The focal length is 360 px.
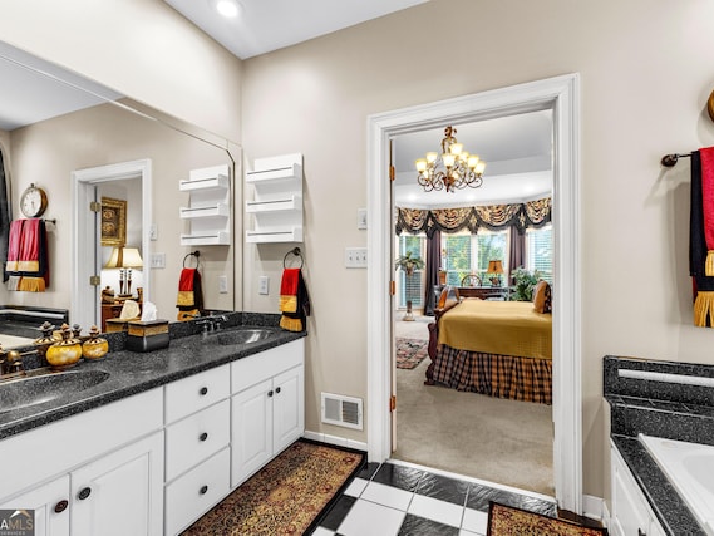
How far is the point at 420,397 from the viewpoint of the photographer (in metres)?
3.35

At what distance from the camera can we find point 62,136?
5.36 feet

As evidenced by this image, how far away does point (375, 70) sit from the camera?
2223 mm

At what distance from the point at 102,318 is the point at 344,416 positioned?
1.48m

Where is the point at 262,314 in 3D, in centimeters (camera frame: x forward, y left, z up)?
(258, 67, -33)

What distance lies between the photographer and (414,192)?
7181 mm

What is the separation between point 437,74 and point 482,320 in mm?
2273

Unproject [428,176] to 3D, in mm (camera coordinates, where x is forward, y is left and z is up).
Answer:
(4642, -918, 1174)

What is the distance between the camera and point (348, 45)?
7.54 feet

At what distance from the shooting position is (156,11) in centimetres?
204

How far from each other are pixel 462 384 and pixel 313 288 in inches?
77.5

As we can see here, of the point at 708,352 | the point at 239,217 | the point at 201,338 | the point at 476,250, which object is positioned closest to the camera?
the point at 708,352

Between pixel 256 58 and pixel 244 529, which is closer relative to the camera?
pixel 244 529

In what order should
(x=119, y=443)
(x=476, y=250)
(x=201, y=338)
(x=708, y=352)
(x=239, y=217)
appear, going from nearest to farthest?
(x=119, y=443)
(x=708, y=352)
(x=201, y=338)
(x=239, y=217)
(x=476, y=250)

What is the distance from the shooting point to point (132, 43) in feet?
6.30

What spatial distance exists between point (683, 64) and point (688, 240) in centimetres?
78

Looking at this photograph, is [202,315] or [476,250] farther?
[476,250]

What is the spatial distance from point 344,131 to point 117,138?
1251mm

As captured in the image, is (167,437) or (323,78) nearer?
(167,437)

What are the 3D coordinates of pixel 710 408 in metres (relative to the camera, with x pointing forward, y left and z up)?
(1.52, -1.48, -0.59)

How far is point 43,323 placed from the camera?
159cm

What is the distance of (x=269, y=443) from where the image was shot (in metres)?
2.08

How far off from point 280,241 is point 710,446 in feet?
7.53
